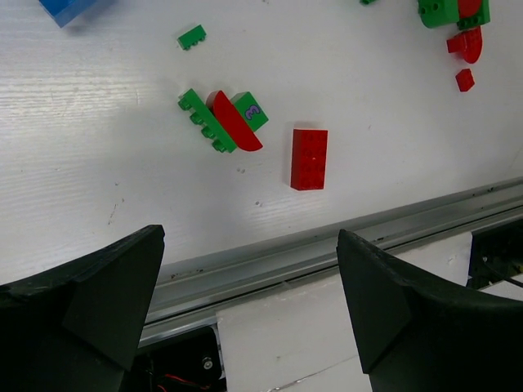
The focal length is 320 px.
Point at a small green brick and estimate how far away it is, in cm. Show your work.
Pixel: (191, 36)
Opposite edges: (180, 45), (204, 30)
Size in the image = sqrt((204 - 180)^2 + (45 - 30)^2) = 28 px
Actual size ≈ 2.6 cm
Depth = focal length * actual size / size in the image = 320 * 2.6 / 28 = 29.7 cm
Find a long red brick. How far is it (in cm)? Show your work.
Pixel: (309, 159)
Opposite edges: (307, 190), (310, 129)
Size in the image = sqrt((310 - 307)^2 + (190 - 129)^2) = 61 px
Actual size ≈ 6.3 cm
Depth = focal length * actual size / size in the image = 320 * 6.3 / 61 = 33.0 cm
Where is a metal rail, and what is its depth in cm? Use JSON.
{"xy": [278, 258], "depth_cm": 37.9}
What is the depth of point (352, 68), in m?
0.350
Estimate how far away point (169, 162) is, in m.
0.299
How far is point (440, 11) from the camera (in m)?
0.346
